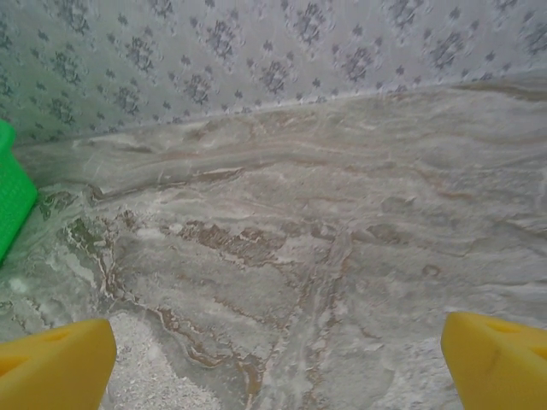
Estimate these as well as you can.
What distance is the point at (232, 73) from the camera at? Estimated at 472 millimeters.
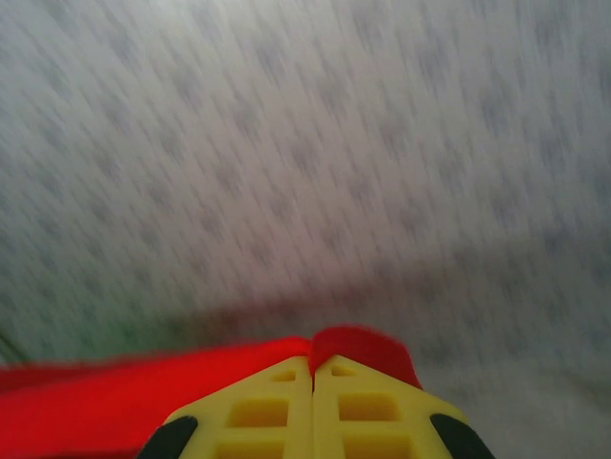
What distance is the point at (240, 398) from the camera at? Estimated at 71 millimeters.
